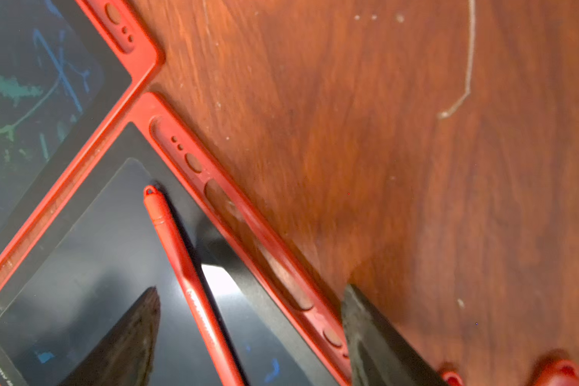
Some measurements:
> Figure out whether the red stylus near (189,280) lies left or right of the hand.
left
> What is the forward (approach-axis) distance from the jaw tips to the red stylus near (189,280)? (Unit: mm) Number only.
10
